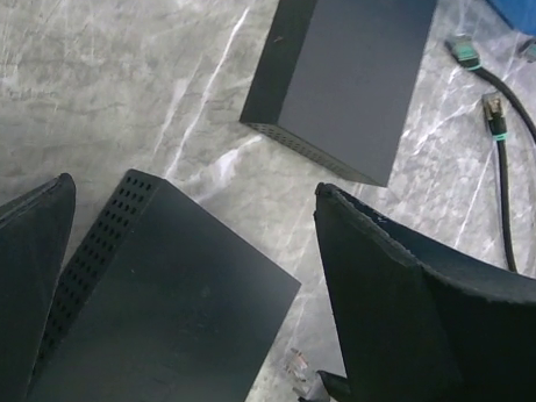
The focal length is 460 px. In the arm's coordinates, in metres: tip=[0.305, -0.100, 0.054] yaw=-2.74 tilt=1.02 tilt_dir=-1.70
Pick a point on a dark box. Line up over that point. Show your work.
Dark box: pixel (333, 86)
Spot straight below the gripper: (159, 183)
Offset right in the image ≈ 0.095 m
Offset up in the image ≈ 0.039 m
Image right, in the arm's axes = (cos(yaw), sin(yaw)) = (cos(-2.74), sin(-2.74)) = (-0.920, -0.391)
Image up, in the arm's axes = (-sin(yaw), cos(yaw)) = (0.391, -0.920)
Move = offset right · image right + offset up · image up = 0.095 · (-0.920, -0.391) + 0.039 · (0.391, -0.920) = (-0.072, -0.073) m
New position = tip + move = (0.305, -0.100) + (-0.072, -0.073) = (0.233, -0.173) m
Length of the move = √((-0.072)² + (-0.073)²) = 0.103 m
Lined up before the move (within 0.02 m)? 0.103 ≥ 0.02, so no
